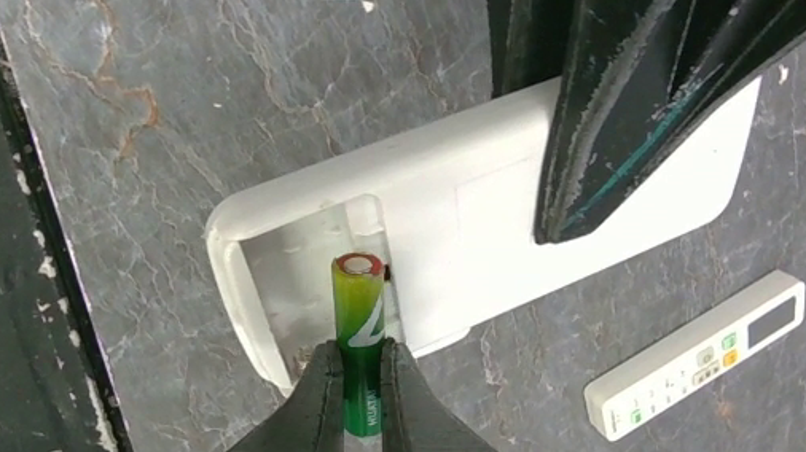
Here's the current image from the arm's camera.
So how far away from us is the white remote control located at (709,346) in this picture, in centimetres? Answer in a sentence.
Relative to the camera, the white remote control located at (709,346) sits at a depth of 39.9 centimetres.

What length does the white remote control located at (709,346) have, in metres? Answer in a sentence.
The estimated length of the white remote control located at (709,346) is 0.154 metres.

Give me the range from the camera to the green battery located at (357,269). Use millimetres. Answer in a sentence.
The estimated depth of the green battery located at (357,269) from the camera is 132 millimetres.

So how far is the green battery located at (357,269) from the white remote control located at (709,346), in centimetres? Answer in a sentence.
Going straight from the green battery located at (357,269) to the white remote control located at (709,346) covers 33.6 centimetres.

